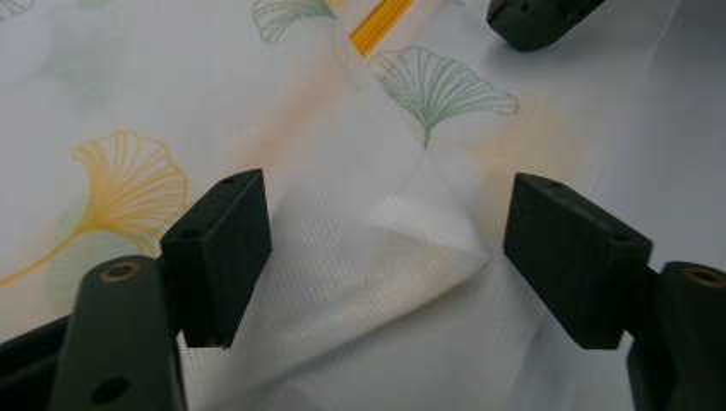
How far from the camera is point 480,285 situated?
0.104 meters

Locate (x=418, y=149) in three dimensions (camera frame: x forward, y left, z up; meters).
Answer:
(0.118, -0.018, 0.018)

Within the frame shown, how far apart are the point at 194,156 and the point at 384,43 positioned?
0.079 meters

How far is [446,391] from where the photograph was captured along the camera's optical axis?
0.094 metres

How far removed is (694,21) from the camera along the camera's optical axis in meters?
0.140

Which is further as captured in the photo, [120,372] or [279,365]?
[279,365]

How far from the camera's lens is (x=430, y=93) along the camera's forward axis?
12.9 centimetres

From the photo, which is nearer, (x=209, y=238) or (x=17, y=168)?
(x=209, y=238)

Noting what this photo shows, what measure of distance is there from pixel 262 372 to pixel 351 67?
10.2 centimetres

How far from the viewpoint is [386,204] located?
0.108 meters

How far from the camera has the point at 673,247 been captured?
11.0 cm

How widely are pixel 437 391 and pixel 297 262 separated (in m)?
0.048

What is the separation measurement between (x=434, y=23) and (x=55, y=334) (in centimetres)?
14.5

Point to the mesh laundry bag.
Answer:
(360, 172)

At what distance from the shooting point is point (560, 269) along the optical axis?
3.04 inches

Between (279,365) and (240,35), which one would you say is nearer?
(279,365)

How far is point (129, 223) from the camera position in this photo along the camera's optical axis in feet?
0.362

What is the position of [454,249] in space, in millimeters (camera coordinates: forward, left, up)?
(99, -24, -12)
